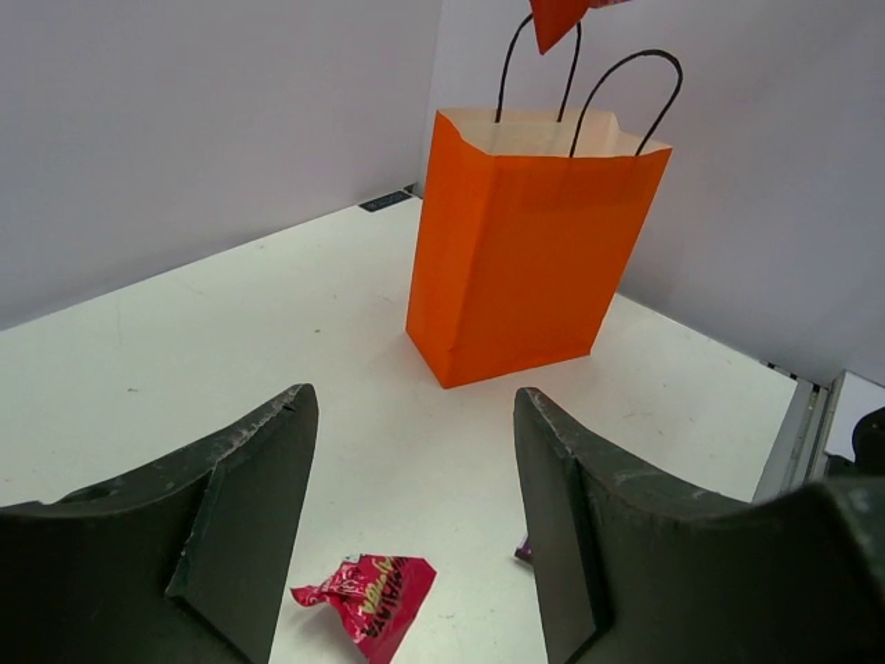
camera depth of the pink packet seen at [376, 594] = 385mm.
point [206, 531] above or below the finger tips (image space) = Below.
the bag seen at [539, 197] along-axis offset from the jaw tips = 317mm.
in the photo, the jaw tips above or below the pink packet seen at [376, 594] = Above.
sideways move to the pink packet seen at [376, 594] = Left by 34mm.
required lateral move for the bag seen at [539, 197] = Right.
